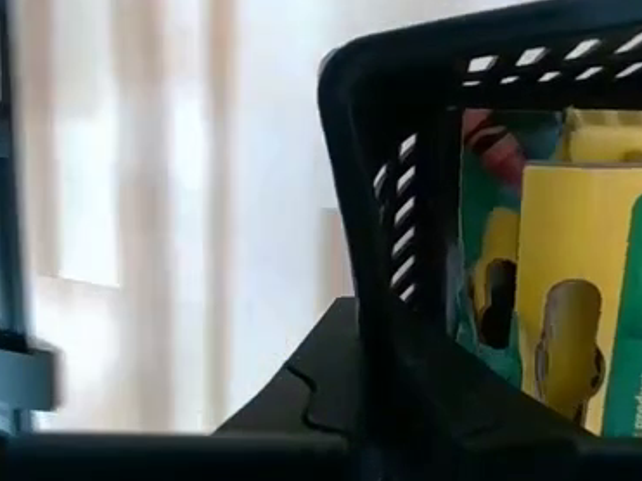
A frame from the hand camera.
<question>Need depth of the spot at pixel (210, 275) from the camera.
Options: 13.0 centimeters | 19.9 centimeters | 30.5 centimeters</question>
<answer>19.9 centimeters</answer>
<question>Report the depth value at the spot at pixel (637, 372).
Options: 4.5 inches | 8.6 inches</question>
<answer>4.5 inches</answer>
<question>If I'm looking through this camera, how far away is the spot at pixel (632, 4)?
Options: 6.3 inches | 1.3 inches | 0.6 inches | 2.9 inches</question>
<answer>2.9 inches</answer>
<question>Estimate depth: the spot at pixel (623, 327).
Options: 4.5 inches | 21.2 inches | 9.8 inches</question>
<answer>4.5 inches</answer>
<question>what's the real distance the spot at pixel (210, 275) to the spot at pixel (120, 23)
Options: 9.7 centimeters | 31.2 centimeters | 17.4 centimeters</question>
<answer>9.7 centimeters</answer>
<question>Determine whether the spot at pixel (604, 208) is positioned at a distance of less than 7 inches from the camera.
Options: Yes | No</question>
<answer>Yes</answer>
